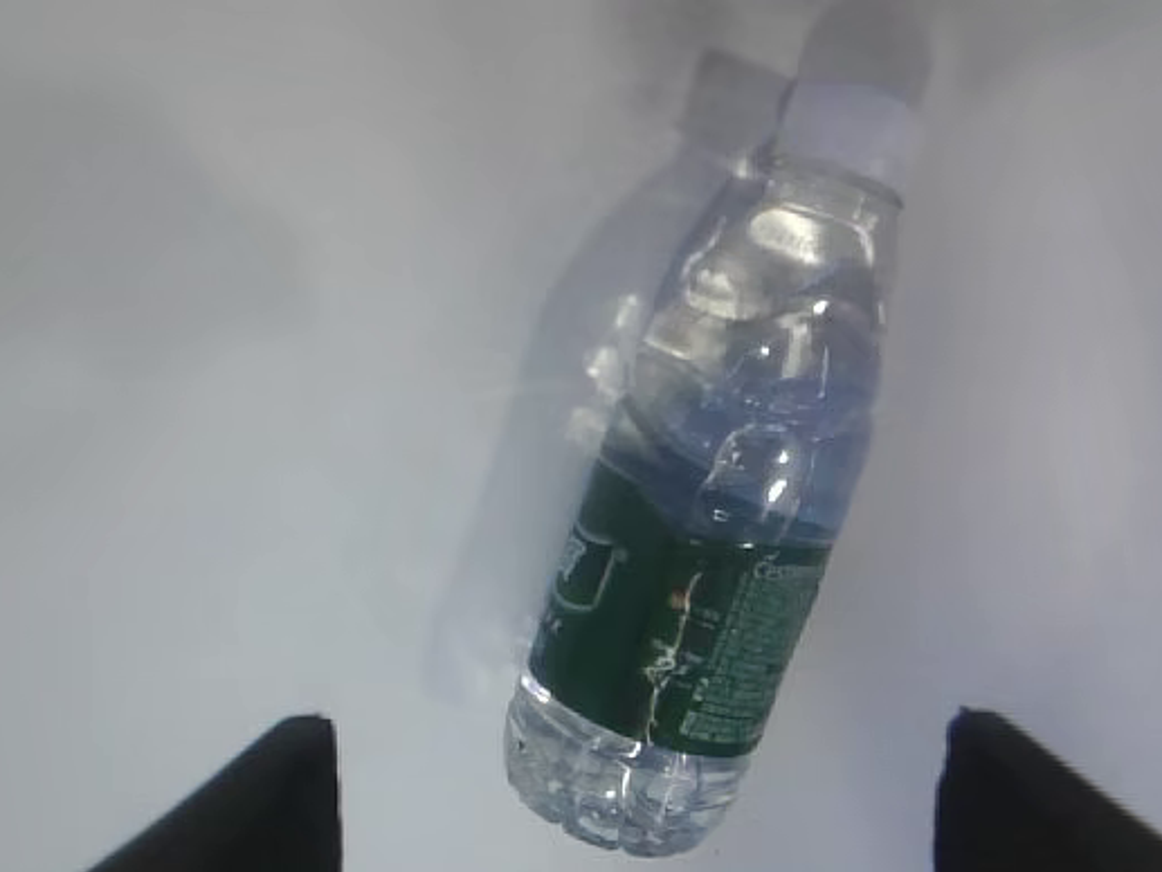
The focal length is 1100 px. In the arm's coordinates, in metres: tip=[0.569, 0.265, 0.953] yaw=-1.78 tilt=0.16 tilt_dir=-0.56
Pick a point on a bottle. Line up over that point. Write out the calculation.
Bottle: pixel (720, 518)
Where the gripper would land: (600, 519)
Error right in the picture ≈ 0.025 m
Error up in the picture ≈ 0.003 m
Picture right, in the arm's axes = (cos(yaw), sin(yaw)) = (cos(-1.78), sin(-1.78)) = (-0.208, -0.978)
Picture up, in the arm's axes = (-sin(yaw), cos(yaw)) = (0.978, -0.208)
Move = error right × picture right + error up × picture up = 0.025 × (-0.208, -0.978) + 0.003 × (0.978, -0.208) = (-0.002, -0.025) m
Goal = tip + move = (0.569, 0.265) + (-0.002, -0.025) = (0.567, 0.240) m
Length of the move = √((-0.002)² + (-0.025)²) = 0.025 m
Already lined up (within 0.02 m)? 0.025 ≥ 0.02, so no
